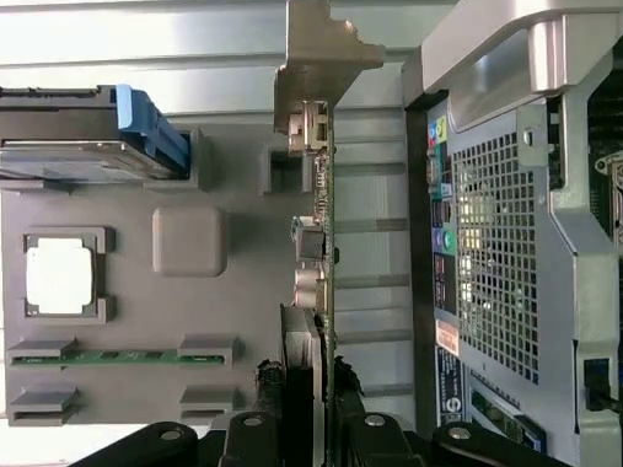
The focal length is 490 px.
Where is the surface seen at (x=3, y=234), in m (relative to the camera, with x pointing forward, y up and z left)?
(0.316, 0.000, 0.210)

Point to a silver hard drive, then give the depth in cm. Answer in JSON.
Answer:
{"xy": [52, 140], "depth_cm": 17.8}

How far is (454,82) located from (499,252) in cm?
10.1

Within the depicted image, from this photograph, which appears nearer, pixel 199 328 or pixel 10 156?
pixel 10 156

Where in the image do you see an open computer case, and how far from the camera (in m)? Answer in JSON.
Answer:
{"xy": [508, 256], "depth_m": 0.232}

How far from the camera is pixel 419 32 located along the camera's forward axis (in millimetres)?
344

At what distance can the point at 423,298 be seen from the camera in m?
0.332

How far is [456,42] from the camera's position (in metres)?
0.243

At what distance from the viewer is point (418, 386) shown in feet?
1.101

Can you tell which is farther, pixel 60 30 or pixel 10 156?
pixel 60 30

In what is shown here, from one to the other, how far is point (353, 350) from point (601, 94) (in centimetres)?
24.5

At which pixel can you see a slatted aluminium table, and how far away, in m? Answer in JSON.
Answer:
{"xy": [139, 10], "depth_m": 0.329}

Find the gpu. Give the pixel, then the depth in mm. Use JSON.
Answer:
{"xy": [318, 246], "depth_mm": 147}

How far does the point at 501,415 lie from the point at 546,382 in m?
0.064

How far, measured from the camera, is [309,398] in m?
0.135

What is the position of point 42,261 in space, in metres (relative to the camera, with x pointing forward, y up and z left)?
(0.304, -0.018, 0.175)

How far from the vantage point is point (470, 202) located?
27.3 centimetres

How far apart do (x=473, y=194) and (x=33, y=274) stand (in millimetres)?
275

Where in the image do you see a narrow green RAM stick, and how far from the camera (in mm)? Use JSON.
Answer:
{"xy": [113, 359], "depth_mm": 307}

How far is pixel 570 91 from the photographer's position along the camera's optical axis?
0.640 ft

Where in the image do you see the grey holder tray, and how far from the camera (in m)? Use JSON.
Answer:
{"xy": [236, 305], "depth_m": 0.333}

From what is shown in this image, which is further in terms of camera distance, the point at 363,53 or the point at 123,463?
the point at 363,53

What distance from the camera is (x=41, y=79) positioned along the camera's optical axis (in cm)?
32.6
